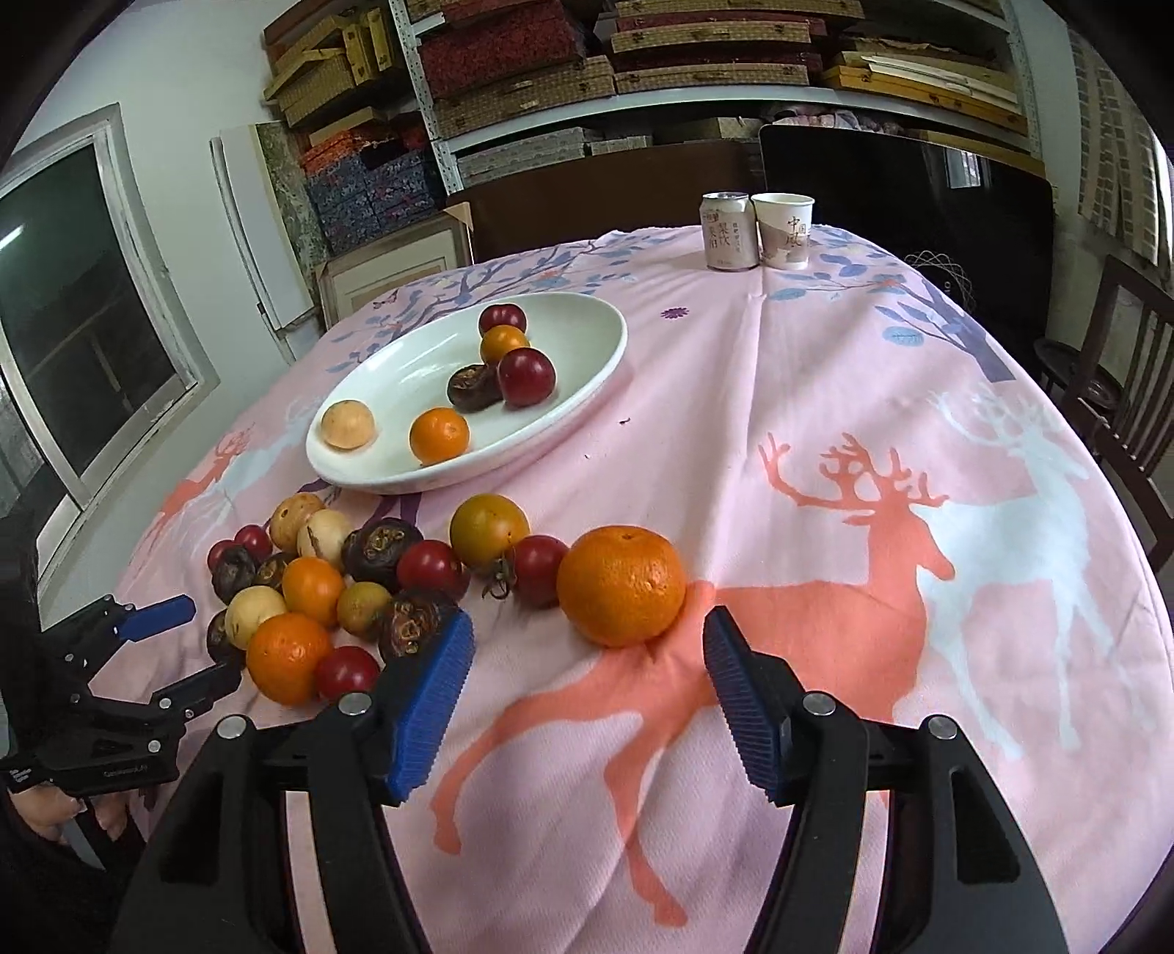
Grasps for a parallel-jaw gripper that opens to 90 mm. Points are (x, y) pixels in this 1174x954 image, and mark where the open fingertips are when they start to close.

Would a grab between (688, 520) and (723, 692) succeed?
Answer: No

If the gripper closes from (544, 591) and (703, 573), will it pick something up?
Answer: Yes

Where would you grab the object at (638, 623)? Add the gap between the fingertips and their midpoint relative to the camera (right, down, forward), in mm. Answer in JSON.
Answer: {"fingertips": [[536, 622], [710, 578]], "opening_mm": 68, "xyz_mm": [13, 38, 167]}

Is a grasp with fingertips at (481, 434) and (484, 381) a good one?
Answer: No

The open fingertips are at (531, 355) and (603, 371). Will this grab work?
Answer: No

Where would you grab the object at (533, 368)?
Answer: [[496, 417], [562, 365]]

